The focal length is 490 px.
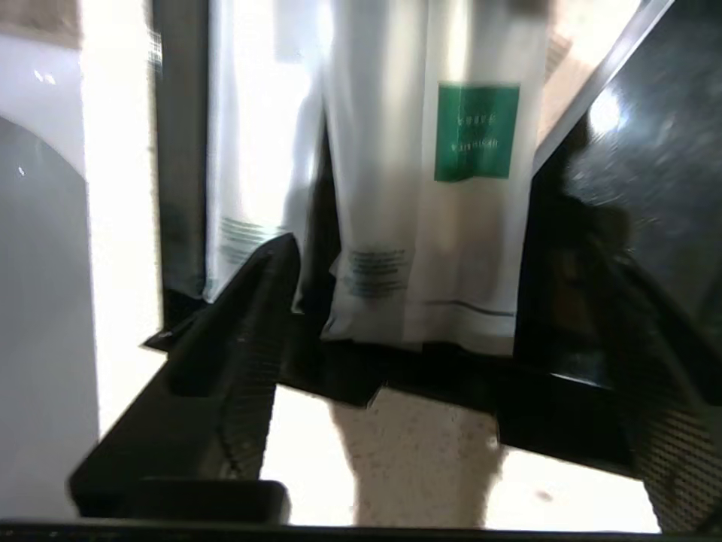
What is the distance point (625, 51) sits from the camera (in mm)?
144

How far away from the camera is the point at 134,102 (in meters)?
0.208

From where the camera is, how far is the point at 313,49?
0.162m

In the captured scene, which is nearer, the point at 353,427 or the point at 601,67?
the point at 601,67

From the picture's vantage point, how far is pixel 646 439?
8.8 cm

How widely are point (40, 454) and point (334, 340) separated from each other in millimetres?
1163

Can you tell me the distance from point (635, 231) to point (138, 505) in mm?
162

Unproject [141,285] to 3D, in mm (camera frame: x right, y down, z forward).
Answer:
(-101, 7, 235)

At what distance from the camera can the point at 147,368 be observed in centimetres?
24.5

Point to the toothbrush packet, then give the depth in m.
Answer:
(446,219), 0.167 m

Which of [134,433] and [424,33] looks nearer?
[134,433]

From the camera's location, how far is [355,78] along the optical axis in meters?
0.152

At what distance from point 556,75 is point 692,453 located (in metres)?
0.119

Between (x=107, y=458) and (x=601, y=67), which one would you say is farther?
(x=601, y=67)

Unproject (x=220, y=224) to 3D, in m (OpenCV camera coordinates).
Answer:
(-0.052, -0.017, 0.190)

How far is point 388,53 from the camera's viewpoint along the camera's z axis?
0.148 m

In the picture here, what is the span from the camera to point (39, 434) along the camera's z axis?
1.044 m

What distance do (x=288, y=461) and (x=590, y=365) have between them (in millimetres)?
150
